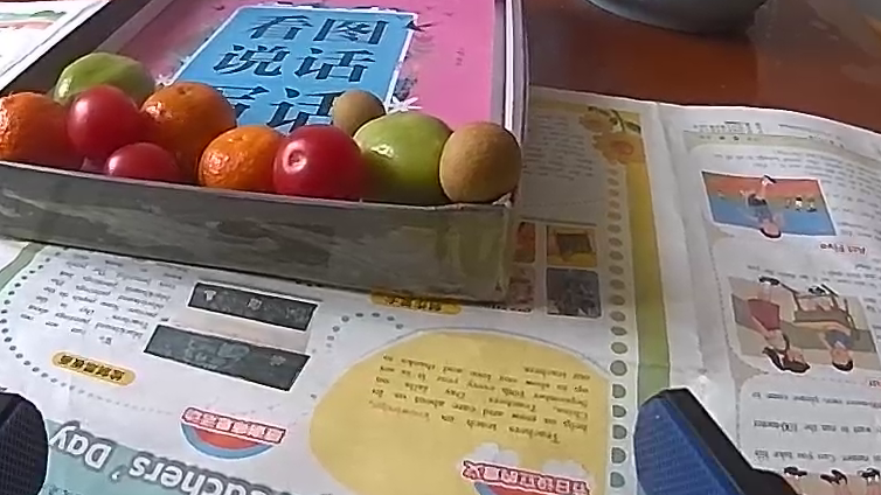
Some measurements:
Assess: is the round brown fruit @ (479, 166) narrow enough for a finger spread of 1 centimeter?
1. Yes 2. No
2
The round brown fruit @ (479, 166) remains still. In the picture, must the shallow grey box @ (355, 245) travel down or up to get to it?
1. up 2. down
1
